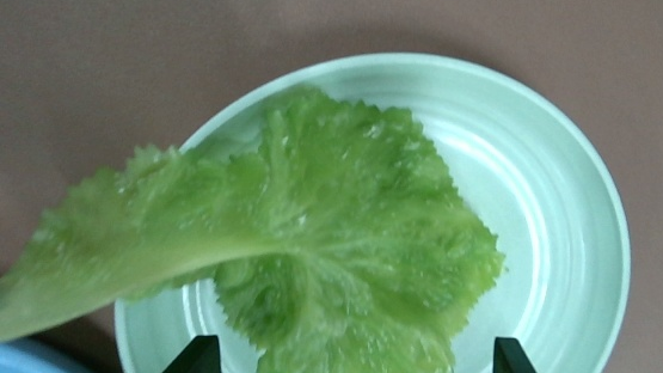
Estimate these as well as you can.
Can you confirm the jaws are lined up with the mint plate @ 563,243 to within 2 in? no
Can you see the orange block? no
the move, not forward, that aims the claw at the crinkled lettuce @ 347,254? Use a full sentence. To line the gripper up with the crinkled lettuce @ 347,254, it should move 0.1 in left and 1.6 in up.
